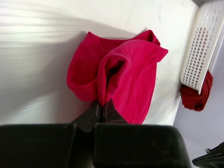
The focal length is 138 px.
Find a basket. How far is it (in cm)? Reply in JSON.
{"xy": [202, 45], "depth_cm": 48.0}
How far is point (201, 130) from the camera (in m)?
0.76
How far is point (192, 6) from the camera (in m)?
0.43
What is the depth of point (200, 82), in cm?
50.7
